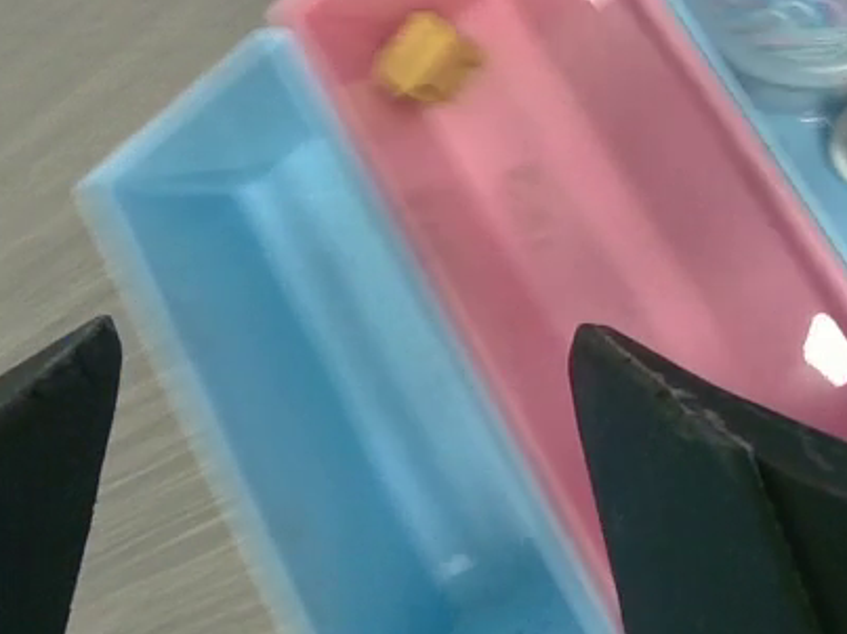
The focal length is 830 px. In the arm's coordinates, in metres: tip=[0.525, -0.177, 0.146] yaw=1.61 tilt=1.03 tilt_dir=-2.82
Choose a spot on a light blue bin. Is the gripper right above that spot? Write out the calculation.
Light blue bin: pixel (440, 611)
Spot straight below the gripper: (434, 334)
Gap right in the image ≈ -0.024 m
Gap up in the image ≈ -0.086 m
Image right, in the arm's axes = (cos(yaw), sin(yaw)) = (cos(1.61), sin(1.61)) = (-0.039, 0.999)
Image up, in the arm's axes = (-sin(yaw), cos(yaw)) = (-0.999, -0.039)
Move = gap right · image right + gap up · image up = -0.024 · (-0.039, 0.999) + (-0.086) · (-0.999, -0.039) = (0.087, -0.021) m
New position = tip + move = (0.525, -0.177) + (0.087, -0.021) = (0.612, -0.198) m
Length of the move = √(0.087² + (-0.021)²) = 0.089 m
Lined up (within 0.02 m)? 0.089 ≥ 0.02, so no
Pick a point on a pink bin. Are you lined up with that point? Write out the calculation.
Pink bin: pixel (593, 183)
Spot straight below the gripper: (434, 334)
Gap right in the image ≈ 0.026 m
Gap up in the image ≈ 0.042 m
Image right, in the arm's axes = (cos(yaw), sin(yaw)) = (cos(1.61), sin(1.61)) = (-0.039, 0.999)
Image up, in the arm's axes = (-sin(yaw), cos(yaw)) = (-0.999, -0.039)
Move = gap right · image right + gap up · image up = 0.026 · (-0.039, 0.999) + 0.042 · (-0.999, -0.039) = (-0.043, 0.024) m
New position = tip + move = (0.525, -0.177) + (-0.043, 0.024) = (0.482, -0.153) m
Length of the move = √((-0.043)² + 0.024²) = 0.049 m
Lined up (within 0.02 m)? 0.049 ≥ 0.02, so no
